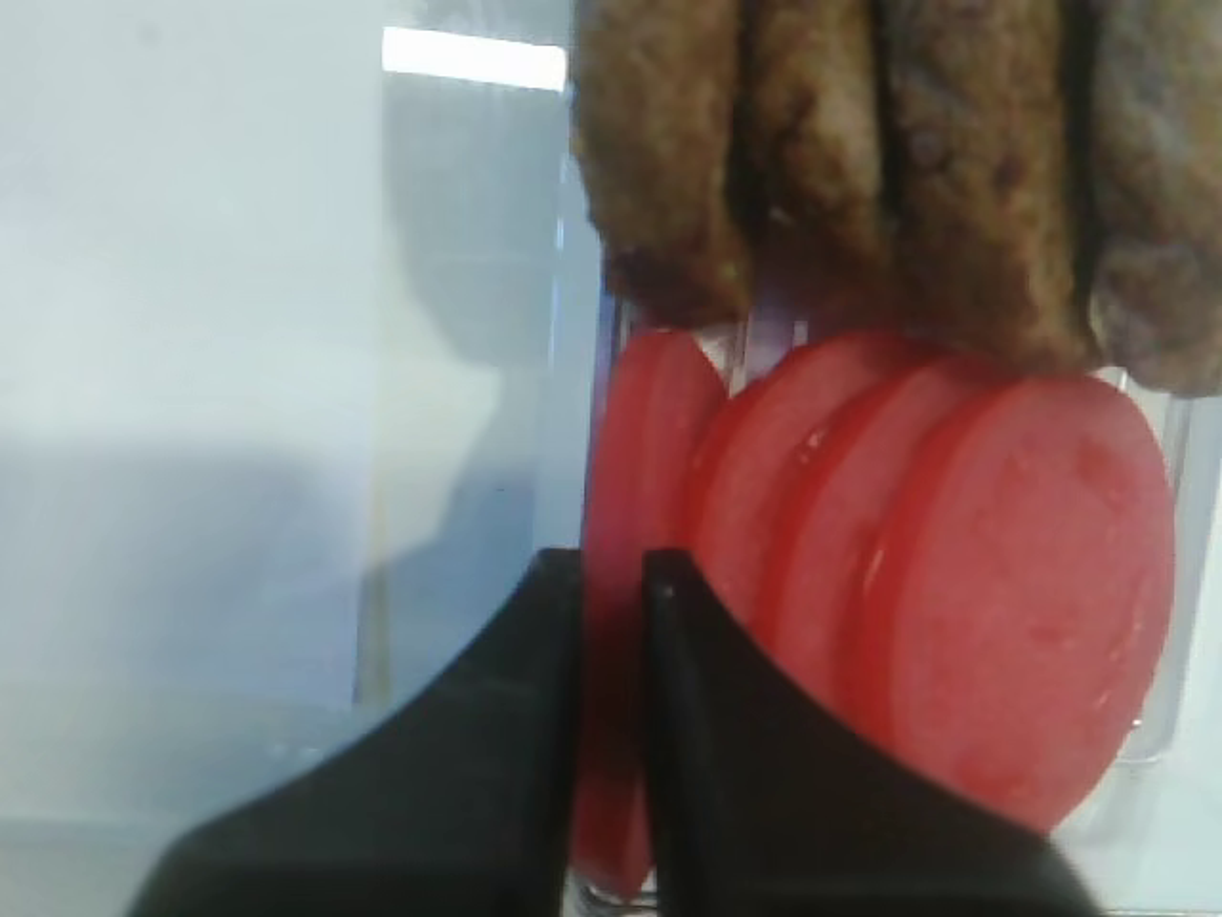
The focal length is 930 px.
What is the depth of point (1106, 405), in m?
0.160
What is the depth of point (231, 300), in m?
0.168
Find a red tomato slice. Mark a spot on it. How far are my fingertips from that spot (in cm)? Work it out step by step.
Where the fingertips would meet: pixel (613, 620), depth ≈ 12.2 cm
Red tomato slice: pixel (669, 392), depth ≈ 12.2 cm
Forward = object depth − fingertip depth = 12.2 − 12.2 = 0.0 cm
Right of the fingertips ≈ 0.7 cm
Down from the fingertips ≈ -3.0 cm
Distance = √(forward² + right² + down²) = √(0.0² + 0.7² + (-3.0)²) = 3.1 cm
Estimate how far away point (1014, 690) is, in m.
0.155
